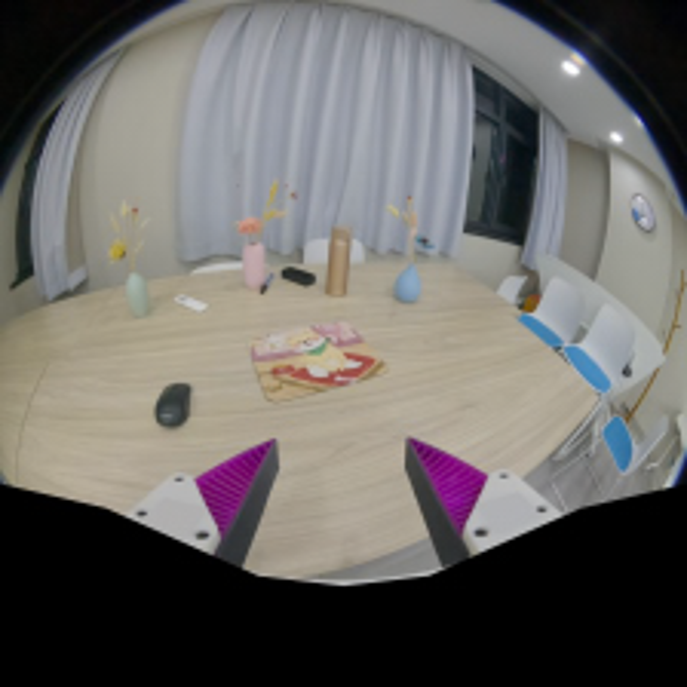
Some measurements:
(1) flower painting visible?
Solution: No
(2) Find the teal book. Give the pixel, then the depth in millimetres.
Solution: Not in frame
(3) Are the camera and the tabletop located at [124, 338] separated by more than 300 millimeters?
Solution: Yes
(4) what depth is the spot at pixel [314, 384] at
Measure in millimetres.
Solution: Approx. 495 millimeters
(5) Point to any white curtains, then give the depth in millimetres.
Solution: [277, 124], 948 millimeters
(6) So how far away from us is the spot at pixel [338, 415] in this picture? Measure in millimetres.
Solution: Approx. 444 millimeters
